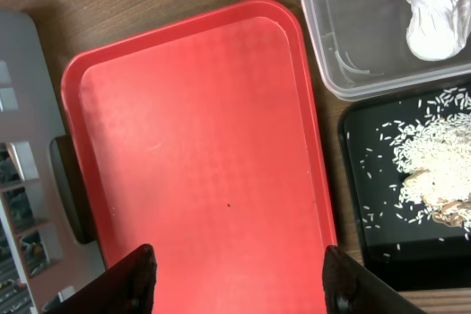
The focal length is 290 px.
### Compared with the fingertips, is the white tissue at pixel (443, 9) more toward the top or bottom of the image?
top

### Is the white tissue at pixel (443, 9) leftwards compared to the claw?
nope

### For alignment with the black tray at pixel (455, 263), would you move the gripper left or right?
right

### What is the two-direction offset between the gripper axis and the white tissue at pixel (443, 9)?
0.162 meters to the right, 0.079 meters up

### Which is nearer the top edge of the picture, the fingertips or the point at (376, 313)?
the fingertips

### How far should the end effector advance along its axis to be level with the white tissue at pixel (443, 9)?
0.184 meters

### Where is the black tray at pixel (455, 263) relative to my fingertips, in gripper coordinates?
0.215 meters to the right, 0.149 meters down, 0.145 meters forward

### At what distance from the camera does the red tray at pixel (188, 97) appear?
0.337 meters

